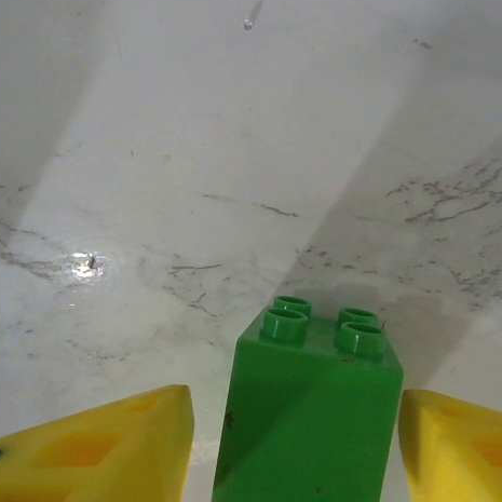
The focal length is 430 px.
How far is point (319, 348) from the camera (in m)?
0.08
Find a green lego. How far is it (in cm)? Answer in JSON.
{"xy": [317, 382], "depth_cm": 7.8}
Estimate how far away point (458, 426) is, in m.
0.07
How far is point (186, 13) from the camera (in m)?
0.11
